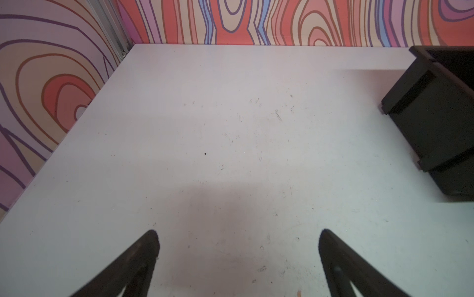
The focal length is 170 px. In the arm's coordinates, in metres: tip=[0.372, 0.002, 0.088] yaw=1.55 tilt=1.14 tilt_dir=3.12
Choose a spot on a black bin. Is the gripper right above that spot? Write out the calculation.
Black bin: pixel (428, 102)
Where the gripper would land: (236, 260)
Gap right in the picture ≈ 0.229 m
Gap up in the picture ≈ 0.139 m
Picture right, in the arm's axes = (cos(yaw), sin(yaw)) = (cos(1.55), sin(1.55)) = (0.021, 1.000)
Picture up, in the arm's axes = (-sin(yaw), cos(yaw)) = (-1.000, 0.021)
Move = gap right × picture right + gap up × picture up = 0.229 × (0.021, 1.000) + 0.139 × (-1.000, 0.021) = (-0.134, 0.232) m
New position = tip + move = (0.372, 0.002) + (-0.134, 0.232) = (0.238, 0.234) m
Distance to move = √((-0.134)² + 0.232²) = 0.268 m
Lined up (within 0.02 m)? 0.268 ≥ 0.02, so no
